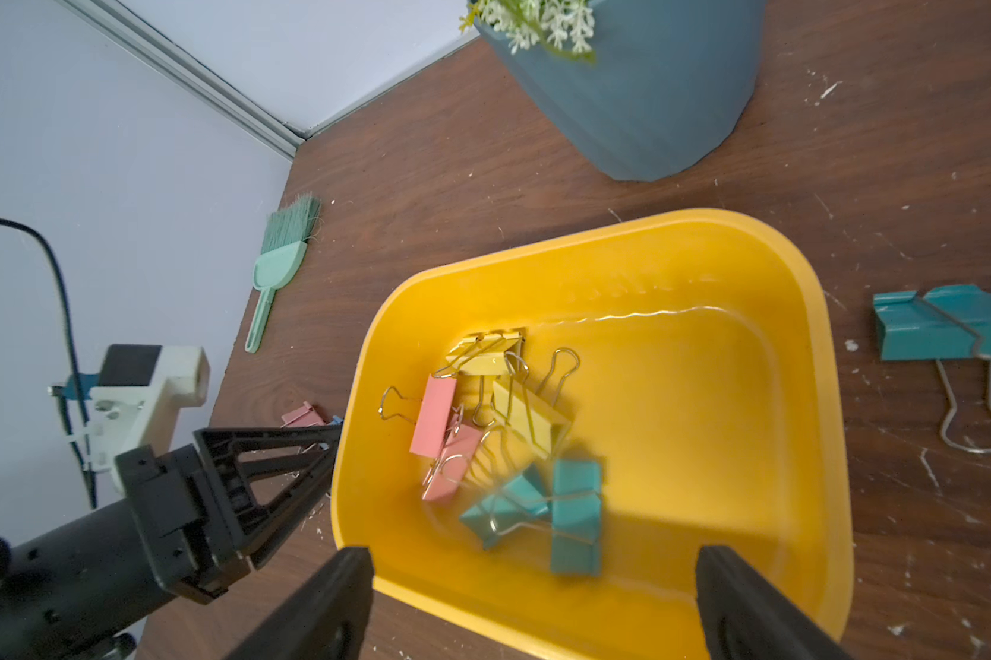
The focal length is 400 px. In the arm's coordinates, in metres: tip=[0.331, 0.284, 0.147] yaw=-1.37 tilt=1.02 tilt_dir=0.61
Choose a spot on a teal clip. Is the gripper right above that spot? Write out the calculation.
Teal clip: at (972, 325)
Where the gripper would land: (659, 559)
Offset right in the picture ~ 0.129 m
Offset up in the picture ~ 0.077 m
Picture right, in the arm's axes = (cos(yaw), sin(yaw)) = (cos(-1.37), sin(-1.37)) = (0.199, -0.980)
Picture up, in the arm's axes = (-sin(yaw), cos(yaw)) = (0.980, 0.199)
Move = offset right * picture right + offset up * picture up = 0.129 * (0.199, -0.980) + 0.077 * (0.980, 0.199) = (0.101, -0.111) m
Target = tip + move = (0.331, 0.284) + (0.101, -0.111) = (0.432, 0.173) m
Distance to move = sqrt(0.101**2 + (-0.111)**2) = 0.150 m
Lined up (within 0.02 m)? 0.150 >= 0.02, so no
